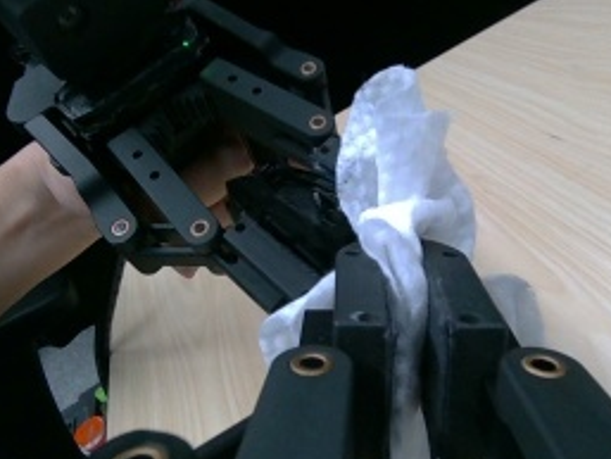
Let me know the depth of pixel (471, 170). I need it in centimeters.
35.2 centimeters
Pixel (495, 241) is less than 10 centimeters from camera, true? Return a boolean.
false
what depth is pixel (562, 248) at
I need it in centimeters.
26.3 centimeters
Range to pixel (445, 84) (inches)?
18.7 inches
